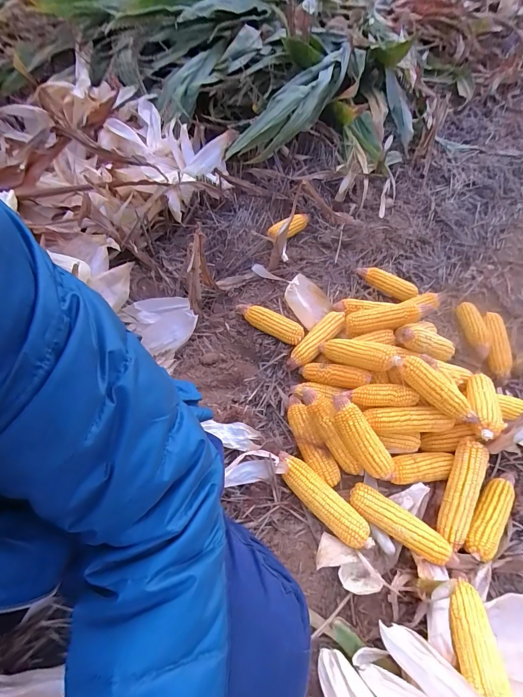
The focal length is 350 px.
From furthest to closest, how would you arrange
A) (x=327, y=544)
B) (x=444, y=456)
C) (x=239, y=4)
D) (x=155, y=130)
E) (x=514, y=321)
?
1. (x=239, y=4)
2. (x=155, y=130)
3. (x=514, y=321)
4. (x=444, y=456)
5. (x=327, y=544)

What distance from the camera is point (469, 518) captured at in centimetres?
66.0

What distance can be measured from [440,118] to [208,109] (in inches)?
35.79

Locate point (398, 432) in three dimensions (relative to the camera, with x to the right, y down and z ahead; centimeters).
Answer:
(28.3, 17.3, 71.2)

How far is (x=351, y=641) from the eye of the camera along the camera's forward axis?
556mm

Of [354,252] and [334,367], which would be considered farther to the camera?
[354,252]

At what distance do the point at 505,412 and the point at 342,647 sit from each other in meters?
0.613

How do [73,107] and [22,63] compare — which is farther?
[22,63]

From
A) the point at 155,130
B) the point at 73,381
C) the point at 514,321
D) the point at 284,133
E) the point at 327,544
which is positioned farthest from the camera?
the point at 284,133

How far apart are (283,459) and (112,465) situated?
1.755ft

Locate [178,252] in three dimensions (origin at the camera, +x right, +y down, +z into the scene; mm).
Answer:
(-242, -280, 1013)

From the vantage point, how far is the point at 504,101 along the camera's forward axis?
196.3 centimetres

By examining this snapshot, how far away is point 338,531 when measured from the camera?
632mm

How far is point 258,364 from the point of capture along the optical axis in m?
0.863

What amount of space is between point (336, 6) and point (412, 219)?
1.702 metres

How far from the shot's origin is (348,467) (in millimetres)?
710

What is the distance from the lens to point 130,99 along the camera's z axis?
119.7cm

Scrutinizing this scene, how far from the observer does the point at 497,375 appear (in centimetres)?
90.3

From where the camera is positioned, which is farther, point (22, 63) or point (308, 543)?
point (22, 63)

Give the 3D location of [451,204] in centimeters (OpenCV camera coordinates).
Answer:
(70.1, -53.1, 127.7)

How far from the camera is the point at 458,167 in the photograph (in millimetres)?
1428

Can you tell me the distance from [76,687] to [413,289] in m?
1.040

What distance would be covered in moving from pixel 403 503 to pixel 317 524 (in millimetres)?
183
